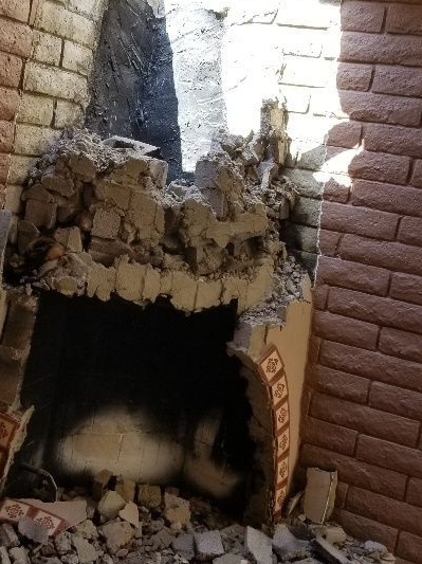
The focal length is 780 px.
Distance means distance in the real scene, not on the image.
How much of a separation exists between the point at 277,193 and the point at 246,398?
3.10 ft

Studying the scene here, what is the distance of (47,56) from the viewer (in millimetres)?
3086

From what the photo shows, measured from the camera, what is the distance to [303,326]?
3.57 m

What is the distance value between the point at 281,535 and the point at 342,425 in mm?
558

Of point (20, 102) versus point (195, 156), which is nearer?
point (20, 102)

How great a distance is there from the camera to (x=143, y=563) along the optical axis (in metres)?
3.17

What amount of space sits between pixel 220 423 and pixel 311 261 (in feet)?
2.85

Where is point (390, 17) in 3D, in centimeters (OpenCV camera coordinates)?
(77, -114, 338)

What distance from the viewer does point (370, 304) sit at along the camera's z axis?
137 inches

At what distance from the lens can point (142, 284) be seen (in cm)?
323

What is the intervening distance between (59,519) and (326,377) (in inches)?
52.5

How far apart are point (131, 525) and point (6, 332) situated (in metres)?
1.00

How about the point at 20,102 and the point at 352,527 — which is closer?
the point at 20,102

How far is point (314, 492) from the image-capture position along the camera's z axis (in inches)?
141

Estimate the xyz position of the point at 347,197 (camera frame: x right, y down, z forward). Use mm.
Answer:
(607, -379, 3515)

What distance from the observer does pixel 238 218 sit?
3351mm

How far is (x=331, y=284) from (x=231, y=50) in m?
1.21

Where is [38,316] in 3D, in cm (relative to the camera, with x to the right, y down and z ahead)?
(-71, 14, 320)

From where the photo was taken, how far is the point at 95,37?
3.37m

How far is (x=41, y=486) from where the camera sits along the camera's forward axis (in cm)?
342
